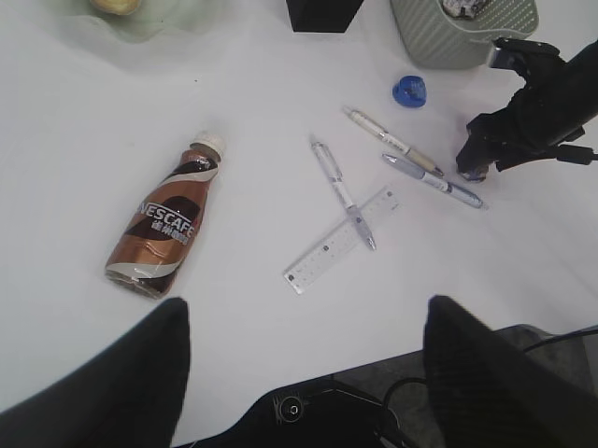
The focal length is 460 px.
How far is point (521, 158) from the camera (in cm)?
47.0
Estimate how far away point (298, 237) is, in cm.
49.1
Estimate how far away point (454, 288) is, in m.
0.529
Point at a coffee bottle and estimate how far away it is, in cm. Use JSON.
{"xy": [167, 225], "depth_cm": 39.7}
